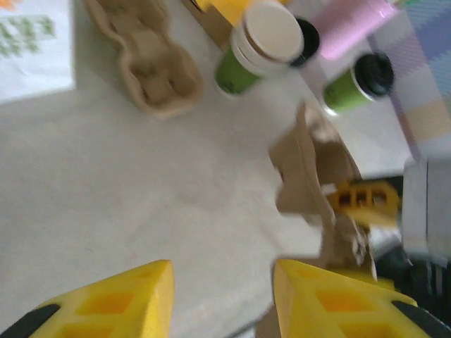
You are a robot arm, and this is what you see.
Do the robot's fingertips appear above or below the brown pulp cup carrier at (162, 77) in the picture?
Below.
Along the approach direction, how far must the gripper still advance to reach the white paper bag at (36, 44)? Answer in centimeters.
23.1 cm.
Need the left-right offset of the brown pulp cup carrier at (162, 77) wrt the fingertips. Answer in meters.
0.090 m to the left.
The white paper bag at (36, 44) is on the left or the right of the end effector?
Left.
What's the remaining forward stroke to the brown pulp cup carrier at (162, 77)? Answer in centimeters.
37.1 cm.
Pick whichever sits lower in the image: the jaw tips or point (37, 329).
Point (37, 329).
